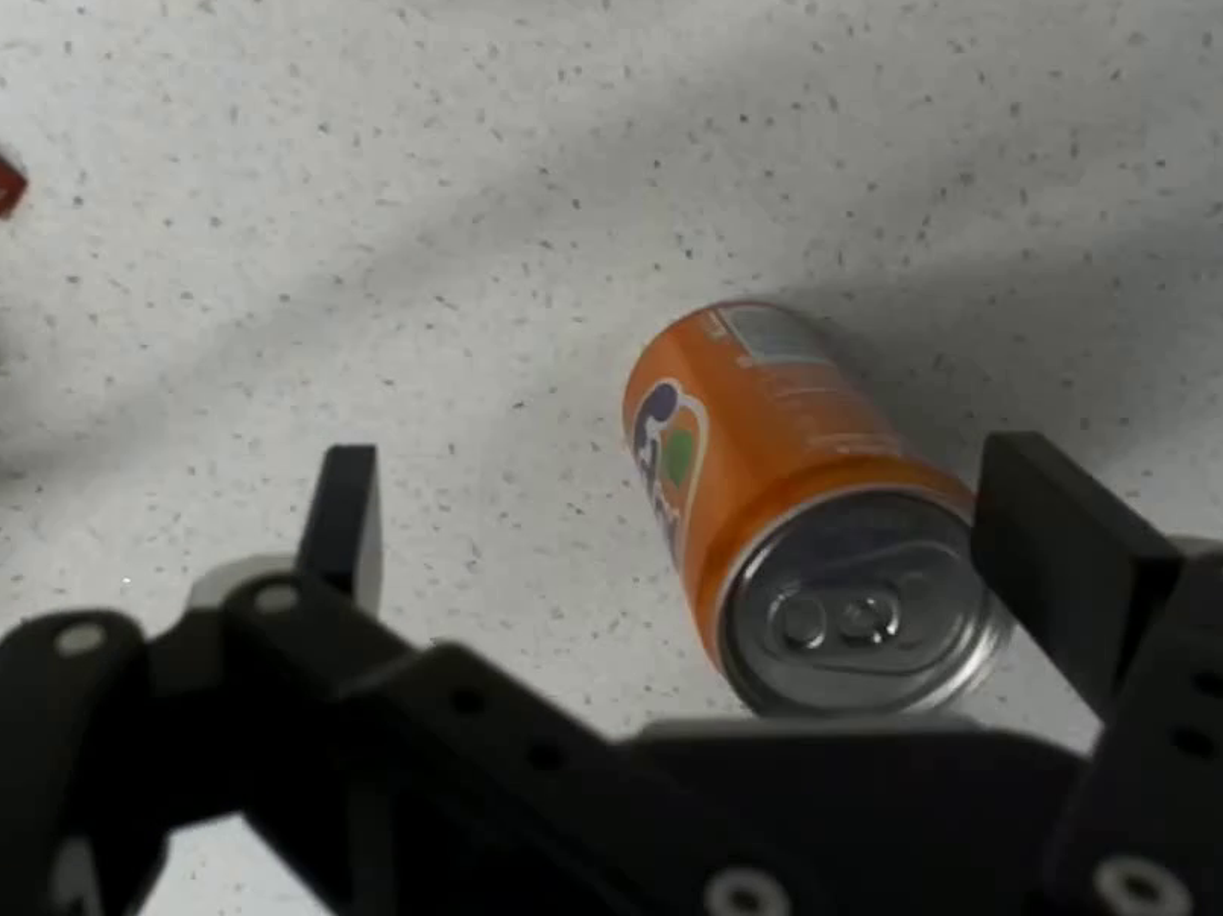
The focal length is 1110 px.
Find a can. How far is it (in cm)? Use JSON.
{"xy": [848, 614], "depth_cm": 20.0}
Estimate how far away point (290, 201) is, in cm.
27.2
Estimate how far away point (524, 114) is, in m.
0.266
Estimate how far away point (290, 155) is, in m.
0.268
